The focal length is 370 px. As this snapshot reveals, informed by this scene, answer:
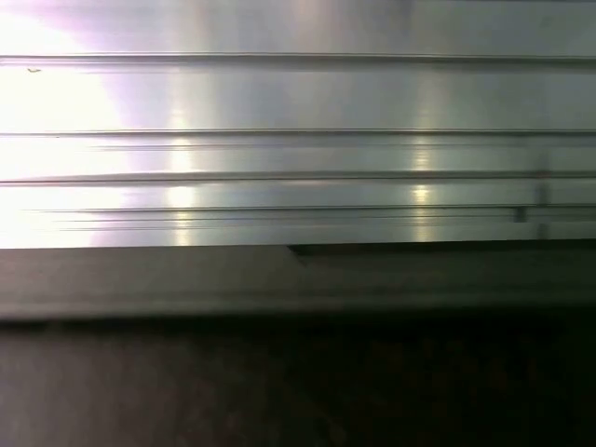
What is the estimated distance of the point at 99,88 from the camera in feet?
0.613

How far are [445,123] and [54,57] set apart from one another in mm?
207

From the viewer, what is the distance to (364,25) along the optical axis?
0.190 m

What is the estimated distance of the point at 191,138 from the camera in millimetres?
196

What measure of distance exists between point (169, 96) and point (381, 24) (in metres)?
0.116

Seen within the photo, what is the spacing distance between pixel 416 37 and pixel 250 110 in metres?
0.095

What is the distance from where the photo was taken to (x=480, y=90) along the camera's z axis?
7.84 inches

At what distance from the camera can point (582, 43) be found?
193 mm

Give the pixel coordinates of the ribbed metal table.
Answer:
(298, 140)

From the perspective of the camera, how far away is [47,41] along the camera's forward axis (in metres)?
0.184

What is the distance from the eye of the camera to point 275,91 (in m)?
0.190

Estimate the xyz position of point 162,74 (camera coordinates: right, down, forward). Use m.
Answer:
(-0.070, -0.079, 0.188)

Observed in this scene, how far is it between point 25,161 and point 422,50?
218 millimetres

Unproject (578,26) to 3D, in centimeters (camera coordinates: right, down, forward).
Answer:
(14.8, -10.7, 19.3)

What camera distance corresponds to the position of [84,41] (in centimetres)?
18.5
